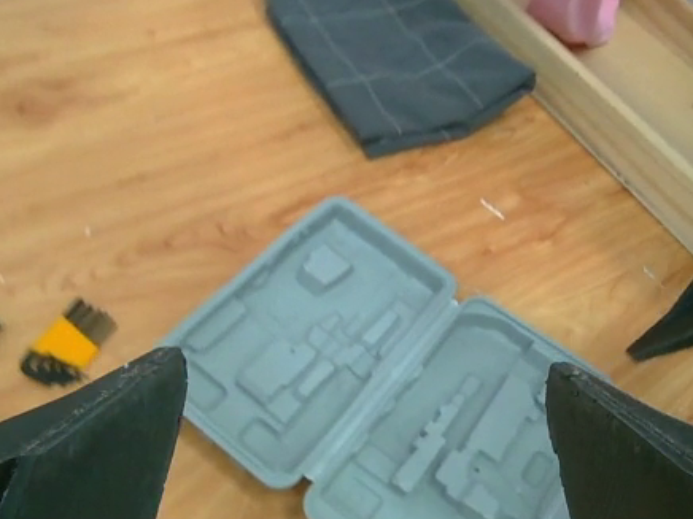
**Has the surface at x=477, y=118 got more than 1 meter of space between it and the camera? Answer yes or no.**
No.

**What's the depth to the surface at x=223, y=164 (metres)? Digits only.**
0.513

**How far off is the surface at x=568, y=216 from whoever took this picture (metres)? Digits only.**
0.541

